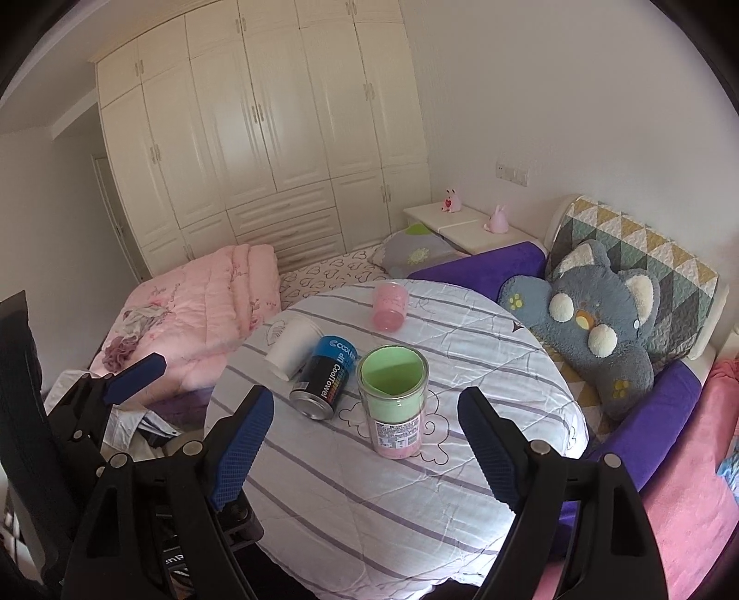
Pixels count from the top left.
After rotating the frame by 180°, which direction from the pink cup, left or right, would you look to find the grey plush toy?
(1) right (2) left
(2)

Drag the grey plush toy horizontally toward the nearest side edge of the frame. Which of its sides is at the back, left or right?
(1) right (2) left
(2)

